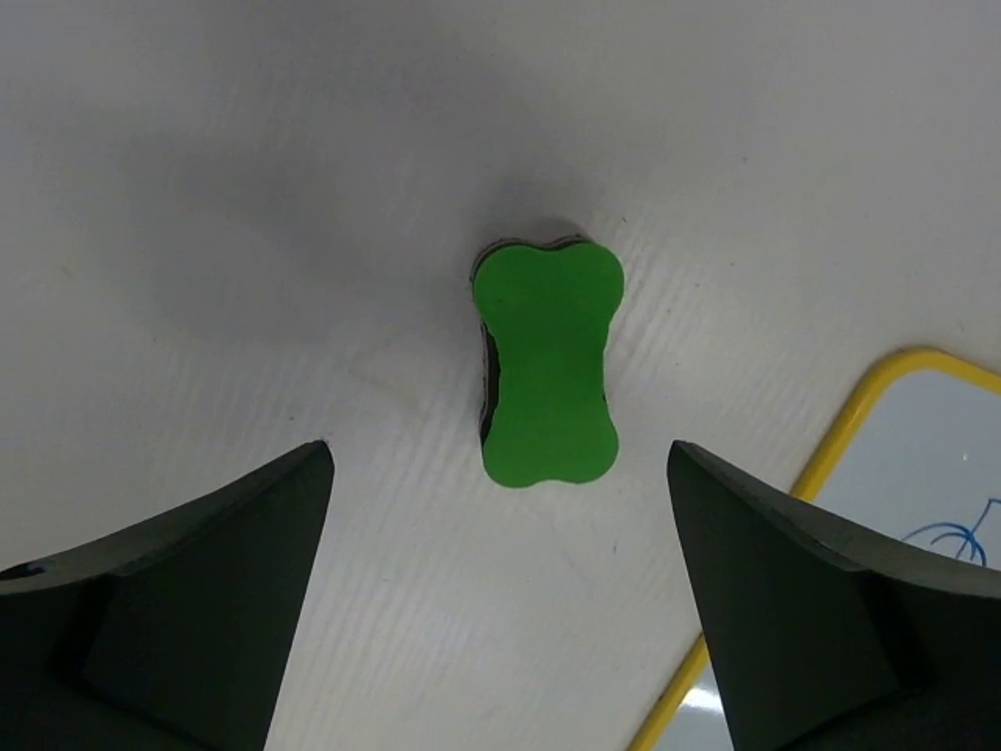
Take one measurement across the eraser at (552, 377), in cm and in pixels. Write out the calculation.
Actual size ≈ 7.0 cm
Edge pixels: (545, 245), (559, 480)
Size in the image = √((559 − 545)² + (480 − 245)²) = 235 px
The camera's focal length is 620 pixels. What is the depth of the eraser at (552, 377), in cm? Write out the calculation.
Distance = focal length × actual size ÷ size in the image = 620 × 7.0 ÷ 235 = 18.5 cm
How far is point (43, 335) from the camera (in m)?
0.175
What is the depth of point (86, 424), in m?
0.185
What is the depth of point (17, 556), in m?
0.199
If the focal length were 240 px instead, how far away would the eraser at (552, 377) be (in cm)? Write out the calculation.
Distance = focal length × actual size ÷ size in the image = 240 × 7.0 ÷ 235 = 7.1 cm
